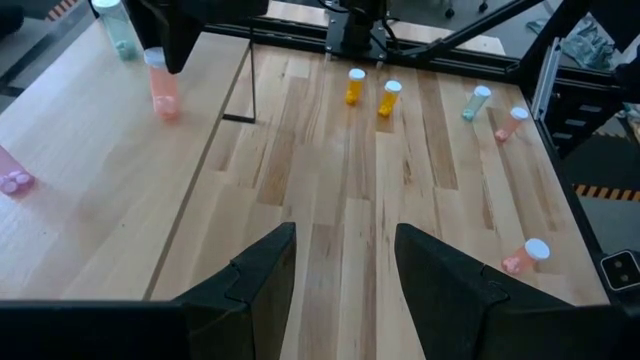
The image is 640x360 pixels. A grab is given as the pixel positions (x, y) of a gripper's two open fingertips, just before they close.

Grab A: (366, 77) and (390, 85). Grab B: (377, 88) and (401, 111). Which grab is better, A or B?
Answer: B

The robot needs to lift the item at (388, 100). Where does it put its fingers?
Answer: [[375, 95], [401, 103]]

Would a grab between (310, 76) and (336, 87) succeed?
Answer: No

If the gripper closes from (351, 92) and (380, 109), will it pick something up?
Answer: No

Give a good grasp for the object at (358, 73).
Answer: [[341, 84], [366, 90]]

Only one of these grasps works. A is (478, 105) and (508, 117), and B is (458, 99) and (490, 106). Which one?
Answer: B

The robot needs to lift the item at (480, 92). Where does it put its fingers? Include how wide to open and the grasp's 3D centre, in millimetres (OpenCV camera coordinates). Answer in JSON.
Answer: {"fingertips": [[463, 98], [487, 110]], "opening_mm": 46, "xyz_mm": [281, -144, 590]}

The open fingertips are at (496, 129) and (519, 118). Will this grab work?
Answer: Yes

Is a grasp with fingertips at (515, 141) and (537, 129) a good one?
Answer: No

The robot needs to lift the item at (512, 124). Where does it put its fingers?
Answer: [[498, 118], [521, 132]]

